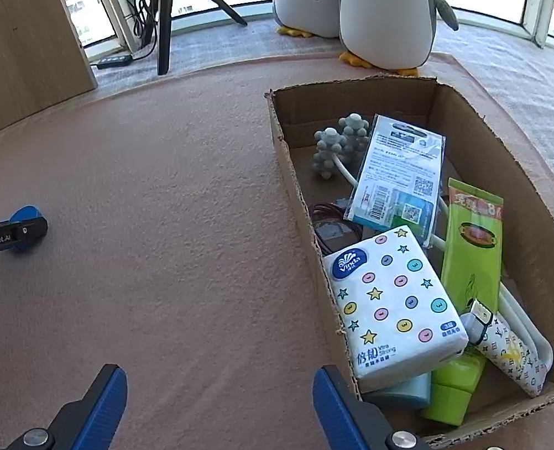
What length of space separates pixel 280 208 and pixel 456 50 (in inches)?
18.36

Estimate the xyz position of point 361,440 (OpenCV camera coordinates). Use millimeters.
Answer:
(23, 50, 69)

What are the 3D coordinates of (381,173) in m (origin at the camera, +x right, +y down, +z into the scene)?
(0.072, -0.037, 0.226)

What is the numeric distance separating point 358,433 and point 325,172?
213 mm

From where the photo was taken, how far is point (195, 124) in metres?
0.346

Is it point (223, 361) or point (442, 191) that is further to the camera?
point (442, 191)

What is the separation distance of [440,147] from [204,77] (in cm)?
30.2

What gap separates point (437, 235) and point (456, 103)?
13.2 centimetres

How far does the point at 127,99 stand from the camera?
401 millimetres

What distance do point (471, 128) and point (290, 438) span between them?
0.894 feet

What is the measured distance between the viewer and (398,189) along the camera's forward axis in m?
0.219

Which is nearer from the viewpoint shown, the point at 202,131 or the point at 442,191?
the point at 442,191

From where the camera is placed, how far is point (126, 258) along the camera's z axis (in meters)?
0.250

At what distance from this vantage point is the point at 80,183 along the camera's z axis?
31.1 cm

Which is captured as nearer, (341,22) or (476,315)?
(476,315)

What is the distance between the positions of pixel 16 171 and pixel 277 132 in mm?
353

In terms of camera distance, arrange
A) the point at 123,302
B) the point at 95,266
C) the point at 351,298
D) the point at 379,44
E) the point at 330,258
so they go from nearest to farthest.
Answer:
1. the point at 351,298
2. the point at 330,258
3. the point at 123,302
4. the point at 95,266
5. the point at 379,44

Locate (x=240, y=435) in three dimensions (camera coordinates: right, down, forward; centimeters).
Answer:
(-1.8, 12.2, 17.2)

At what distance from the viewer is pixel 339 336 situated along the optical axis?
14.7cm

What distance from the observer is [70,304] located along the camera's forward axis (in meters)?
0.228

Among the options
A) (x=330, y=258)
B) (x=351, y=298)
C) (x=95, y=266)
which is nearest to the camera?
(x=351, y=298)

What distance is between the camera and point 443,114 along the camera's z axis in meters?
0.282

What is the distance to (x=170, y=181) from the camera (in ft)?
0.976
